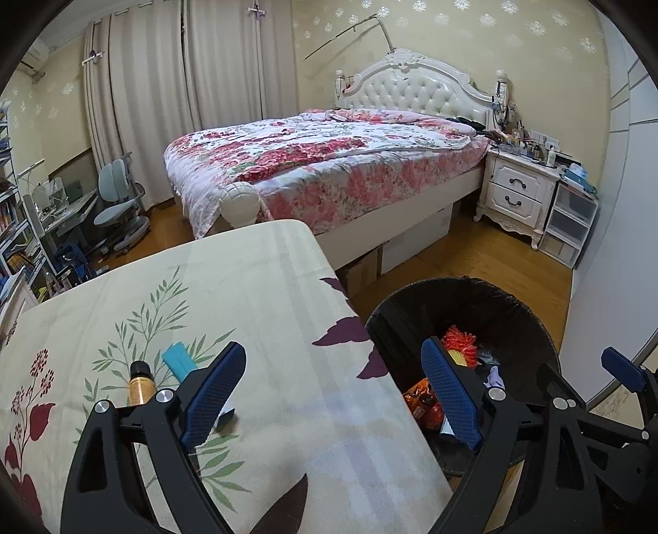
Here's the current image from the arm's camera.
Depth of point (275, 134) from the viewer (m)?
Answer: Its depth is about 1.057 m.
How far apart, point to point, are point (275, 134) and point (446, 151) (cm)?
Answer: ~82.0 cm
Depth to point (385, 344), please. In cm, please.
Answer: I'd estimate 30.0 cm.
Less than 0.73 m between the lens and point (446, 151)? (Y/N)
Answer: N
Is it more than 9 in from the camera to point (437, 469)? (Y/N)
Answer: N
